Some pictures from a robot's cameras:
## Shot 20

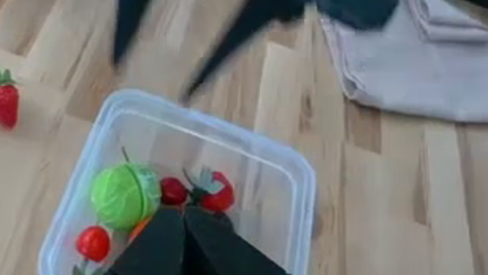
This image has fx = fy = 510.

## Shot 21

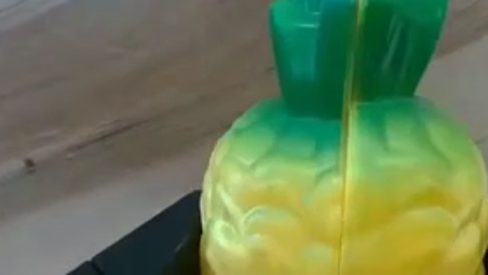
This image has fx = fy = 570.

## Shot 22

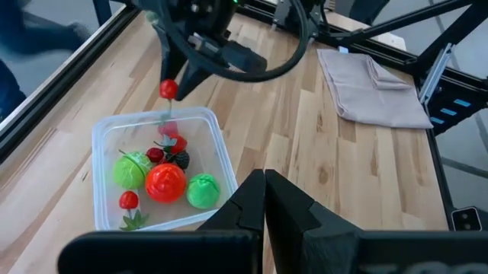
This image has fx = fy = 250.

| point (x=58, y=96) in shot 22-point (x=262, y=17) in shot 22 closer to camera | Point (x=58, y=96) in shot 22. |
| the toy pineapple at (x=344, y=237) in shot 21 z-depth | 2.9 in. |
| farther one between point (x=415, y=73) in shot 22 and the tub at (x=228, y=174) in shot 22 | Point (x=415, y=73) in shot 22. |
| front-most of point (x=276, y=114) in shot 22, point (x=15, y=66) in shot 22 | Point (x=276, y=114) in shot 22. |
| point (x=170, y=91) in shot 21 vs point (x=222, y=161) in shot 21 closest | Point (x=222, y=161) in shot 21. |
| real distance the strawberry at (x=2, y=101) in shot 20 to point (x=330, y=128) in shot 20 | 12.3 in. |
